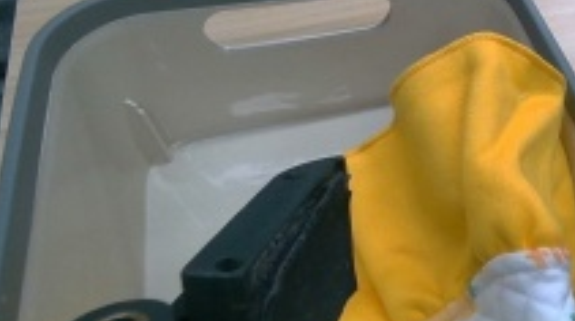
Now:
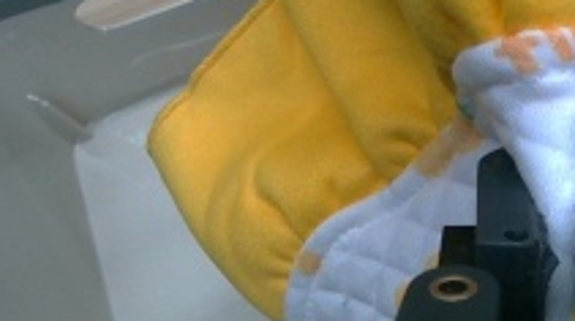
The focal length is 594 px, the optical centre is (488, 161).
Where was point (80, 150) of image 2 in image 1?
[155, 174]
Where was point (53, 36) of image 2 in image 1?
[173, 43]
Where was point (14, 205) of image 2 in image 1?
[84, 205]
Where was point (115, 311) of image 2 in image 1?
out of view
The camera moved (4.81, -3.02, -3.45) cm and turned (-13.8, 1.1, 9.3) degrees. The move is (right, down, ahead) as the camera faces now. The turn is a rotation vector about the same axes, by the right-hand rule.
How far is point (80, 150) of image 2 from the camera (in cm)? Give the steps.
In image 1: (155, 174)
Lens distortion: small
Without the rotation = (155, 174) rotated by (13.8, -1.1, -9.3) degrees = (130, 86)
Shift in y = 86 − 150 = -64 px
Pixels from centre = 86 − 161 = -75 px
Depth = (focal length × move down − pixels from centre × move ahead) / shift = (594 × (-3.02) − (-75) × (-3.45)) / (-64) = (-1793.88 − 258.75) / (-64) = -2052.63 / (-64) = 32.1 cm
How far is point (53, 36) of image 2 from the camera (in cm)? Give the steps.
In image 1: (173, 43)
Lens distortion: small
Without the rotation = (173, 43) rotated by (13.8, -1.1, -9.3) degrees = (107, -58)
Shift in y = -58 − 36 = -94 px
Pixels from centre = -58 − 161 = -219 px
Depth = (focal length × move down − pixels from centre × move ahead) / shift = (594 × (-3.02) − (-219) × (-3.45)) / (-94) = (-1793.88 − 755.55) / (-94) = -2549.43 / (-94) = 27.1 cm
